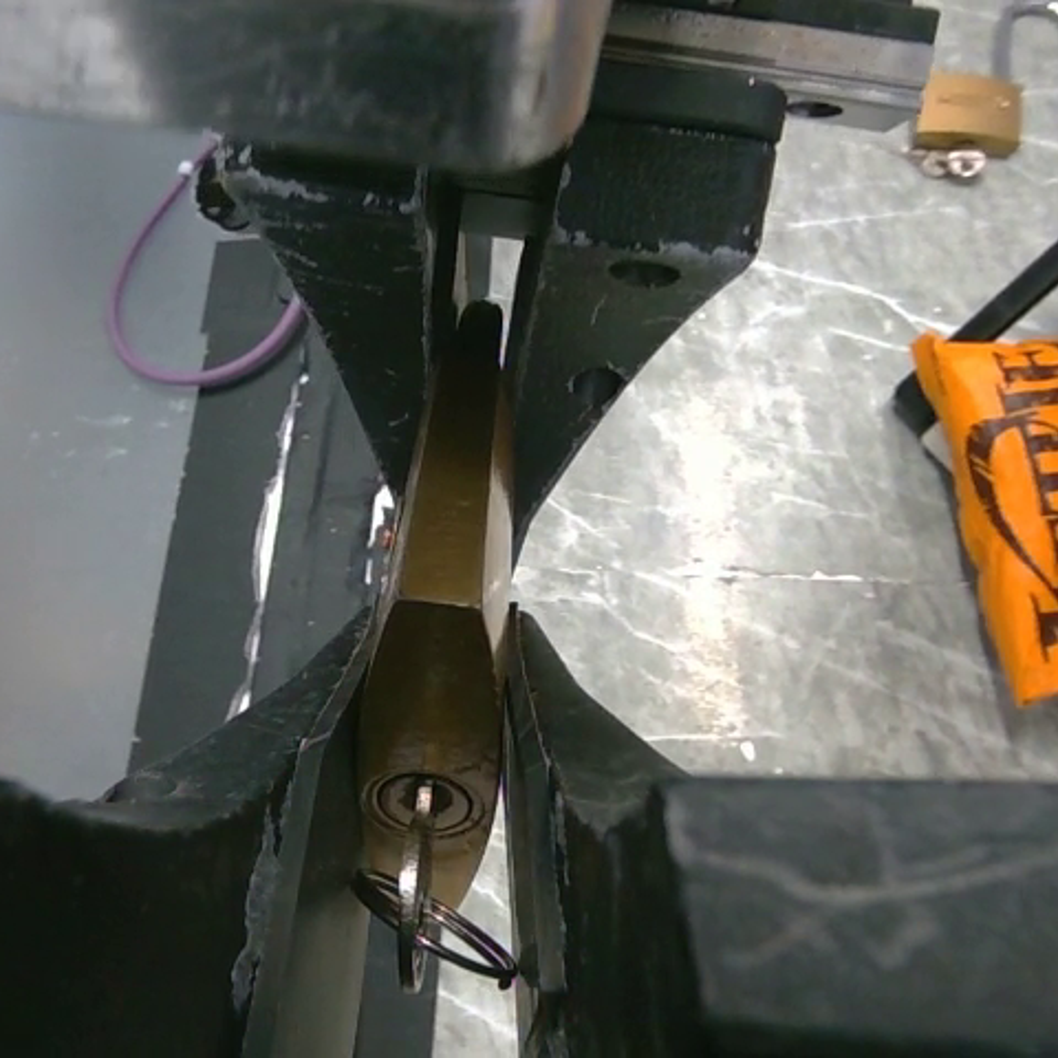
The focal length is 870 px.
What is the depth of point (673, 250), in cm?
8.9
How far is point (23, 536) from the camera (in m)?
0.460
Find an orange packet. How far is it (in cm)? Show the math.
Pixel: (1054, 508)
Edges: (1037, 340), (1043, 697)
Size in pixels = √((1043 - 1037)² + (697 - 340)²) = 357 px
Physical size ≈ 15.8 cm
Depth = focal length · physical size / size in pixels = 870 · 15.8 / 357 = 38.5 cm
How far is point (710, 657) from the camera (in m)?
0.409
